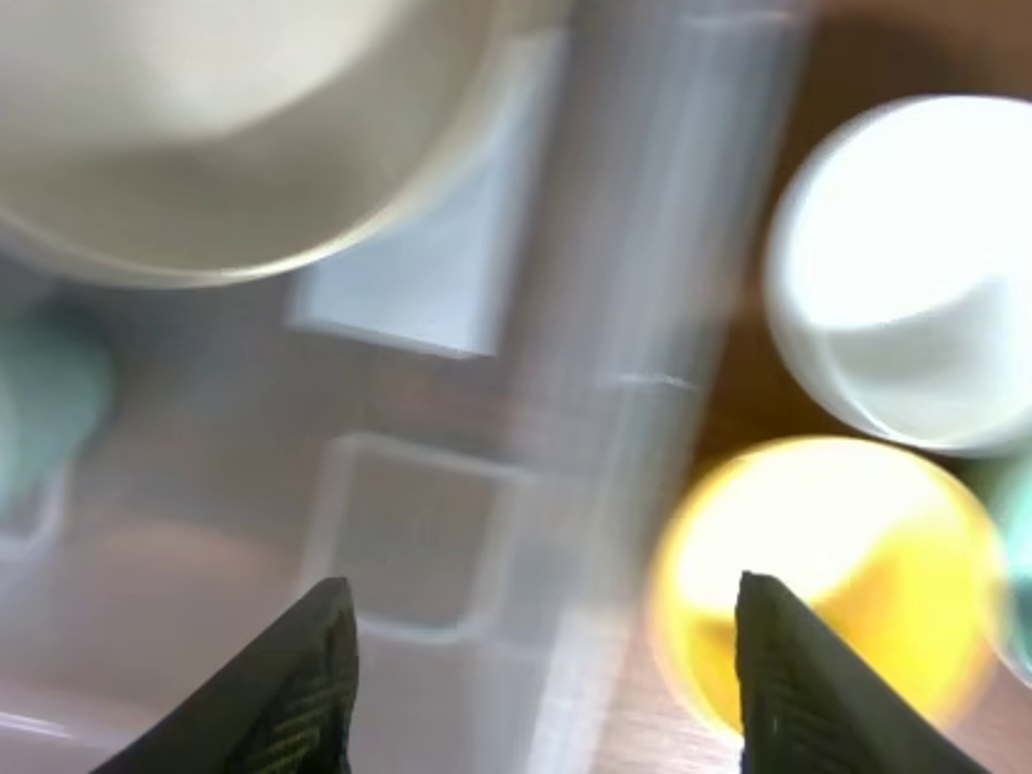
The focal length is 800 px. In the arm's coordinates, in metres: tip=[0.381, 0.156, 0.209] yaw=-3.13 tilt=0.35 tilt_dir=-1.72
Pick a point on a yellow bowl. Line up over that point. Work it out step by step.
Yellow bowl: at (834, 514)
Where the gripper would land: (498, 373)
Gap right in the picture ≈ 0.135 m
Gap up in the picture ≈ -0.057 m
Picture right, in the arm's axes = (cos(yaw), sin(yaw)) = (cos(-3.13), sin(-3.13)) = (-1.000, -0.012)
Picture up, in the arm's axes = (-sin(yaw), cos(yaw)) = (0.012, -1.000)
Move = gap right × picture right + gap up × picture up = 0.135 × (-1.000, -0.012) + (-0.057) × (0.012, -1.000) = (-0.136, 0.055) m
New position = tip + move = (0.381, 0.156) + (-0.136, 0.055) = (0.245, 0.211) m
Length of the move = √((-0.136)² + 0.055²) = 0.147 m
Already lined up (within 0.02 m)? 0.147 ≥ 0.02, so no
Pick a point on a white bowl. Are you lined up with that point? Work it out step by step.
White bowl: at (964, 256)
Where the gripper would land: (498, 373)
Gap right in the picture ≈ 0.185 m
Gap up in the picture ≈ 0.048 m
Picture right, in the arm's axes = (cos(yaw), sin(yaw)) = (cos(-3.13), sin(-3.13)) = (-1.000, -0.012)
Picture up, in the arm's axes = (-sin(yaw), cos(yaw)) = (0.012, -1.000)
Move = gap right × picture right + gap up × picture up = 0.185 × (-1.000, -0.012) + 0.048 × (0.012, -1.000) = (-0.184, -0.050) m
New position = tip + move = (0.381, 0.156) + (-0.184, -0.050) = (0.197, 0.106) m
Length of the move = √((-0.184)² + (-0.050)²) = 0.191 m
Lined up (within 0.02 m)? 0.191 ≥ 0.02, so no
